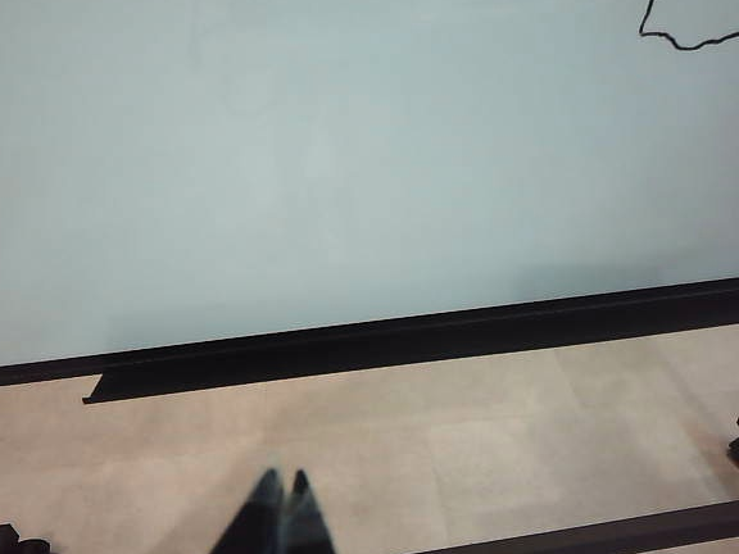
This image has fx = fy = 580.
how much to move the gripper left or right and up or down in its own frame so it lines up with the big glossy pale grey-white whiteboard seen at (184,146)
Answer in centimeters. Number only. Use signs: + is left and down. (8.6, 3.0)
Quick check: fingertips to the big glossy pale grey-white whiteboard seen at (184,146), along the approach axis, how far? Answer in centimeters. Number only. 27.3
